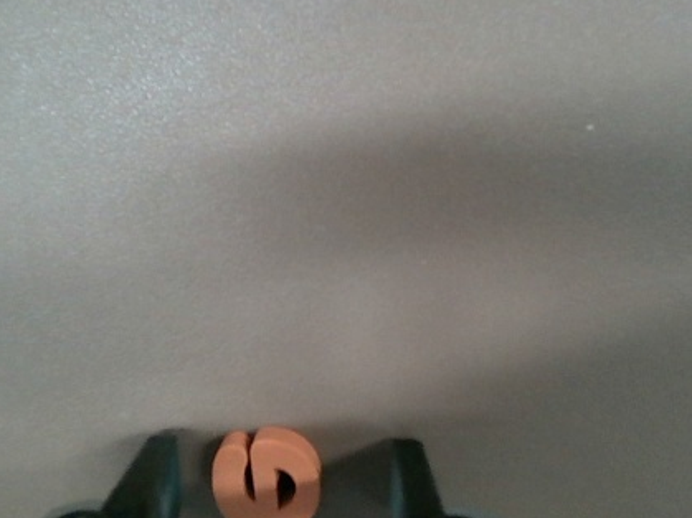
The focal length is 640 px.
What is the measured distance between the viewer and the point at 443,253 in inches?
5.71

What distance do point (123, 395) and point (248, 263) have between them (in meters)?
0.046

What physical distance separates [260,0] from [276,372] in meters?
0.084

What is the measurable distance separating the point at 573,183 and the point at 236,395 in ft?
0.300

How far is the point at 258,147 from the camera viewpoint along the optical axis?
14.2cm

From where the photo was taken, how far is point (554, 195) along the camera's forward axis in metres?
0.141

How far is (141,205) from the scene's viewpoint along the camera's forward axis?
0.477 feet

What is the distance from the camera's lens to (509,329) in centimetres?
14.8

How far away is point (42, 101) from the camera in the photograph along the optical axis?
14.2cm

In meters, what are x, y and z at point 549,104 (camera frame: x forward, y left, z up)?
(0.138, -0.044, 0.033)

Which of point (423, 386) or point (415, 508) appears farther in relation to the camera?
point (423, 386)

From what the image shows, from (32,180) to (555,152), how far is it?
119 millimetres

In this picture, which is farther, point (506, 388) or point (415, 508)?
point (506, 388)

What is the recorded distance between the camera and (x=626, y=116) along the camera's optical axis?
5.42 inches

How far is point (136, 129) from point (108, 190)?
0.016m

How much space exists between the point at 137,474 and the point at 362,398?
5.3 centimetres

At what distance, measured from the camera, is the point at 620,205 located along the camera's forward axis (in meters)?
0.141

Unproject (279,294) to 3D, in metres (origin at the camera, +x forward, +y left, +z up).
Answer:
(0.148, 0.015, -0.008)

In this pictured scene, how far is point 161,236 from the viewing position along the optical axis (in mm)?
147

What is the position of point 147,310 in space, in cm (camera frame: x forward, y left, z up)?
(15.0, 4.7, -1.2)
